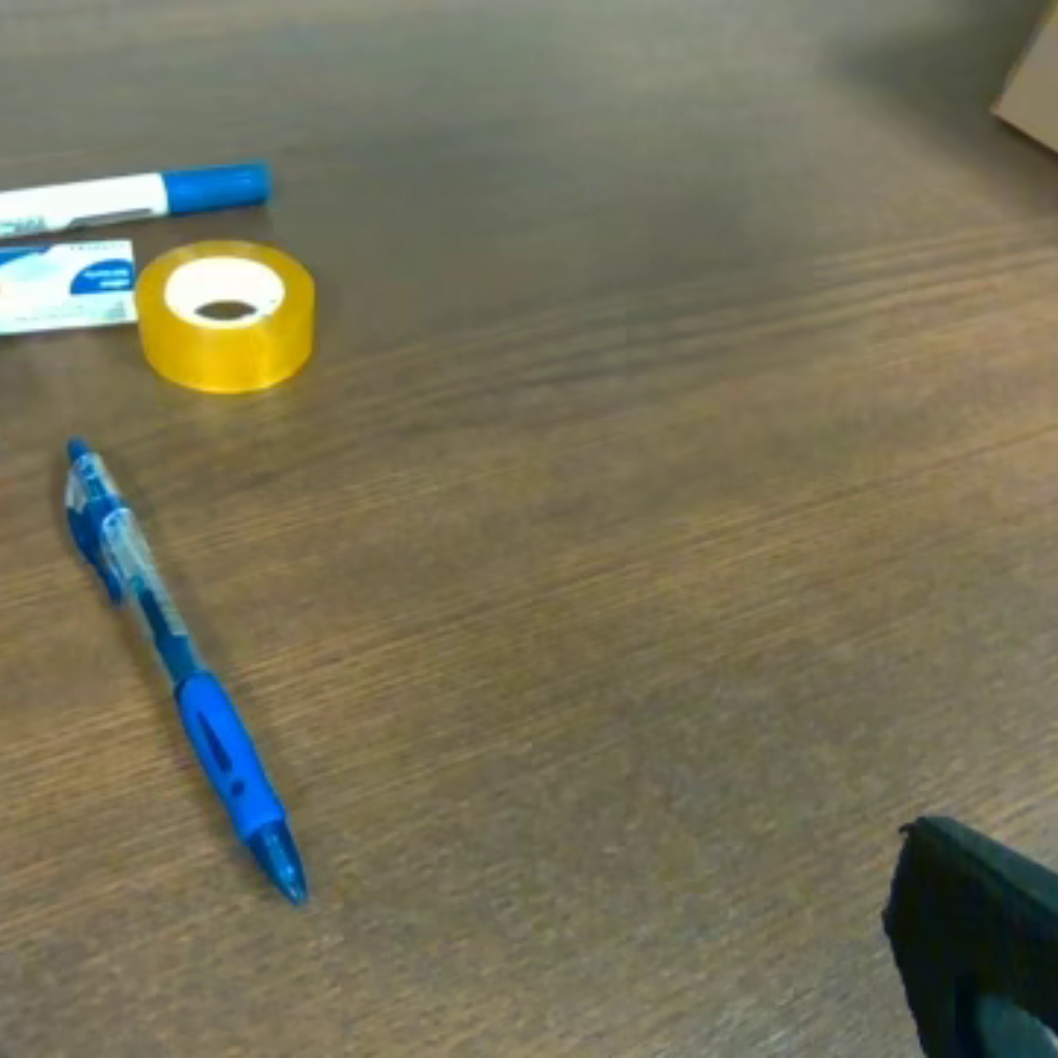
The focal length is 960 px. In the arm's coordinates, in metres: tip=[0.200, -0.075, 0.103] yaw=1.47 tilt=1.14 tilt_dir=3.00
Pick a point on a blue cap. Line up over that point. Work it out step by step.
Blue cap: at (233, 186)
Going straight down, the gripper lands: below the picture
Error right in the picture ~ -0.066 m
Error up in the picture ~ 0.285 m
Picture right, in the arm's axes = (cos(yaw), sin(yaw)) = (cos(1.47), sin(1.47)) = (0.101, 0.995)
Picture up, in the arm's axes = (-sin(yaw), cos(yaw)) = (-0.995, 0.101)
Move = error right * picture right + error up * picture up = -0.066 * (0.101, 0.995) + 0.285 * (-0.995, 0.101) = (-0.290, -0.037) m
Target = tip + move = (0.200, -0.075) + (-0.290, -0.037) = (-0.090, -0.112) m
Length of the move = sqrt((-0.290)**2 + (-0.037)**2) = 0.292 m
Already lined up (within 0.02 m)? 0.292 >= 0.02, so no
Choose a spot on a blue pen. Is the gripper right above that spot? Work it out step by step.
Blue pen: at (107, 539)
Going straight down, the gripper lands: below the picture
Error right in the picture ~ -0.077 m
Error up in the picture ~ 0.122 m
Picture right, in the arm's axes = (cos(yaw), sin(yaw)) = (cos(1.47), sin(1.47)) = (0.101, 0.995)
Picture up, in the arm's axes = (-sin(yaw), cos(yaw)) = (-0.995, 0.101)
Move = error right * picture right + error up * picture up = -0.077 * (0.101, 0.995) + 0.122 * (-0.995, 0.101) = (-0.129, -0.064) m
Target = tip + move = (0.200, -0.075) + (-0.129, -0.064) = (0.071, -0.139) m
Length of the move = sqrt((-0.129)**2 + (-0.064)**2) = 0.144 m
Lined up (within 0.02 m)? 0.144 >= 0.02, so no
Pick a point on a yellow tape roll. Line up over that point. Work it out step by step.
Yellow tape roll: at (224, 292)
Going straight down, the gripper lands: below the picture
Error right in the picture ~ -0.061 m
Error up in the picture ~ 0.221 m
Picture right, in the arm's axes = (cos(yaw), sin(yaw)) = (cos(1.47), sin(1.47)) = (0.101, 0.995)
Picture up, in the arm's axes = (-sin(yaw), cos(yaw)) = (-0.995, 0.101)
Move = error right * picture right + error up * picture up = -0.061 * (0.101, 0.995) + 0.221 * (-0.995, 0.101) = (-0.226, -0.038) m
Target = tip + move = (0.200, -0.075) + (-0.226, -0.038) = (-0.026, -0.113) m
Length of the move = sqrt((-0.226)**2 + (-0.038)**2) = 0.229 m
Already lined up (within 0.02 m)? 0.229 >= 0.02, so no
